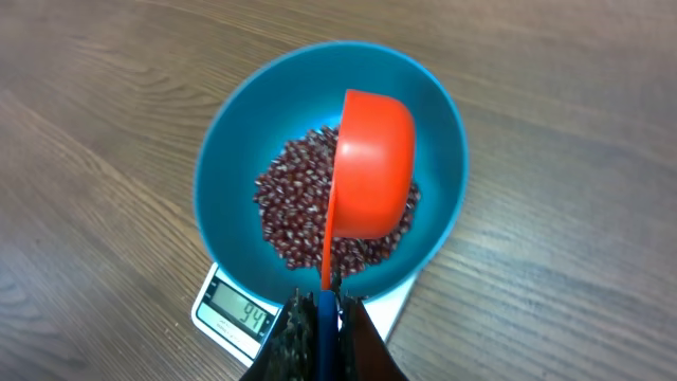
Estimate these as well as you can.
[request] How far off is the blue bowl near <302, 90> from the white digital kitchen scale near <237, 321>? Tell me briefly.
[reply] Estimated: 7.5 in.
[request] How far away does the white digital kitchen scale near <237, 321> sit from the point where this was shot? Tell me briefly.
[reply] Estimated at 11.0 in.
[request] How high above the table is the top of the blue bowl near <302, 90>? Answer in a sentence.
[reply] It reaches 4.1 in.
